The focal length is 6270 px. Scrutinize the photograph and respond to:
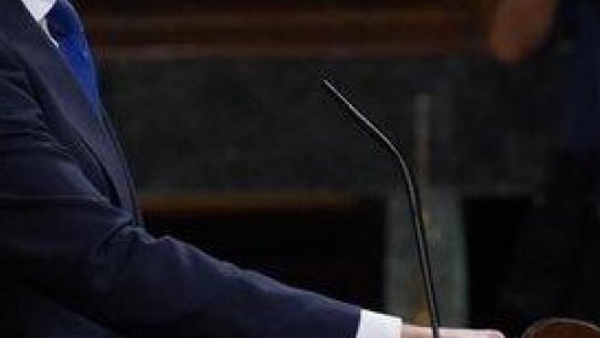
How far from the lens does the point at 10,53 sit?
5.30 meters

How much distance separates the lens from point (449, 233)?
13.5 metres

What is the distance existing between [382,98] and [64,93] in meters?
8.24

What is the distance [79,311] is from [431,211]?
8.43 metres

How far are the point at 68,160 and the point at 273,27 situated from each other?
8.68 metres

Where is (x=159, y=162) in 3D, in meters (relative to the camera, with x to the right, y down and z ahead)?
(-0.31, -0.01, 13.76)

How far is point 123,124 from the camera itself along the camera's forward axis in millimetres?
13698

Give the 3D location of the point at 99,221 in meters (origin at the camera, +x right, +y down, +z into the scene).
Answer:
(-0.16, 0.04, 5.15)

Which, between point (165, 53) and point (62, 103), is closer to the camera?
point (62, 103)

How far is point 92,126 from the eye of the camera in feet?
17.9

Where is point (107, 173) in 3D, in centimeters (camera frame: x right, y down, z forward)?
(-17, 0, 542)

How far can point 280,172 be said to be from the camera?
1378 centimetres

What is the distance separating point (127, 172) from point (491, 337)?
0.62 m

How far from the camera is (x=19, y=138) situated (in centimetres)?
520

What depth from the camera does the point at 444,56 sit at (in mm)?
13647

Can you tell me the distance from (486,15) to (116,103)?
2.75 ft

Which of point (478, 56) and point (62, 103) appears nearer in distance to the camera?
point (62, 103)

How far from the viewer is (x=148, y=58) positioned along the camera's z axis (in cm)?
1373

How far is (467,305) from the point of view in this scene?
1401 centimetres

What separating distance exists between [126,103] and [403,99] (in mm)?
609
